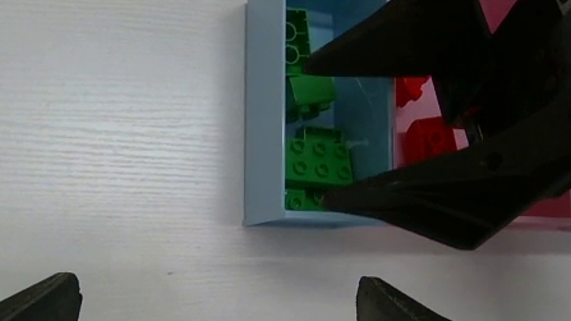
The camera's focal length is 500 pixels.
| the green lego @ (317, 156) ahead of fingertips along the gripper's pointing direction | 17.4cm |
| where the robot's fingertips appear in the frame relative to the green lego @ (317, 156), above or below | below |
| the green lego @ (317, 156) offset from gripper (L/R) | right by 6.1cm |
